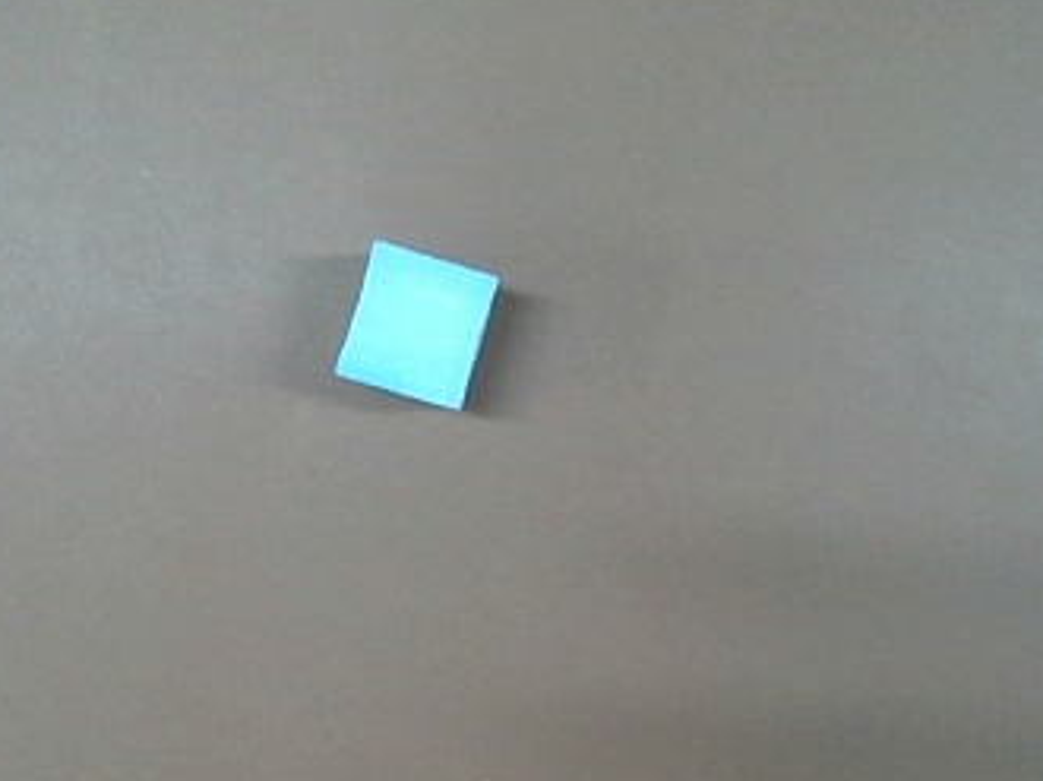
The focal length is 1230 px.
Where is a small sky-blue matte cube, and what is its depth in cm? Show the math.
Pixel: (425, 308)
Endpoints: (397, 394), (437, 261)
Span in pixels = sqrt((437 - 397)^2 + (394 - 261)^2) = 139 px
Actual span: about 6.0 cm
Distance = focal length * actual span / span in pixels = 1230 * 6.0 / 139 = 53.1 cm
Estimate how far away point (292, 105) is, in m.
0.585
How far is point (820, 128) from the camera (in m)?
0.583
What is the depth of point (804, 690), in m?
0.624
